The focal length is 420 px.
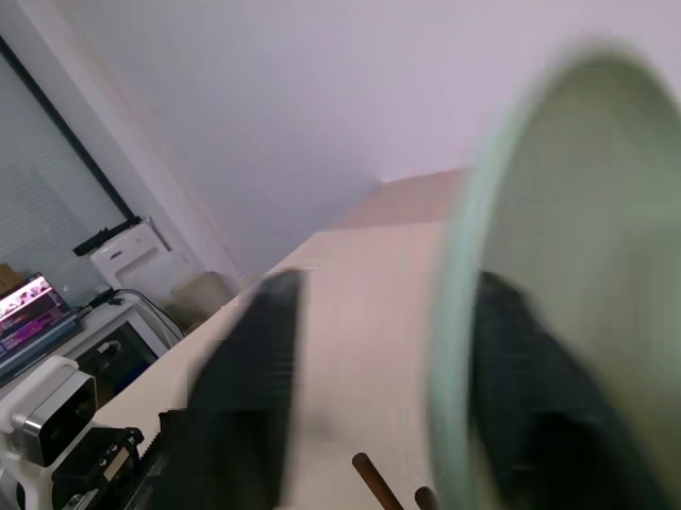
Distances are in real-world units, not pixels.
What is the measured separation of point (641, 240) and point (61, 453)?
0.305 m

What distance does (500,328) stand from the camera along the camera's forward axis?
6.9 centimetres

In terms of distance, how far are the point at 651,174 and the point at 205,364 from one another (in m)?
0.160

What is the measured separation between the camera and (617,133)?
13.6 centimetres

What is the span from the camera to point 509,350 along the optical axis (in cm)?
6.6

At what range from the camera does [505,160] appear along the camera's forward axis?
0.265 ft

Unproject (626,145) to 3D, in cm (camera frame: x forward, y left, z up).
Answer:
(13.9, -9.8, 3.7)

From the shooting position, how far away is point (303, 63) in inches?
32.04

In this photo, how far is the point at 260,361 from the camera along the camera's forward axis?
2.74 inches

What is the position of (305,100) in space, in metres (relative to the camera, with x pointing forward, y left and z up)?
(0.869, 0.060, 0.321)

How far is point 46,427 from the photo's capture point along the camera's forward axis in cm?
21.8

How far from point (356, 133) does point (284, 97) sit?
0.186 meters

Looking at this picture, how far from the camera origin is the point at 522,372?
6.3 centimetres

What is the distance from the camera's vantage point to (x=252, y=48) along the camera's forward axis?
0.863m

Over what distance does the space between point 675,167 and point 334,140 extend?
78.8 cm

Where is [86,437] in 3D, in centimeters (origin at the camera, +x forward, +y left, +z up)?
(25.5, 15.2, -11.2)
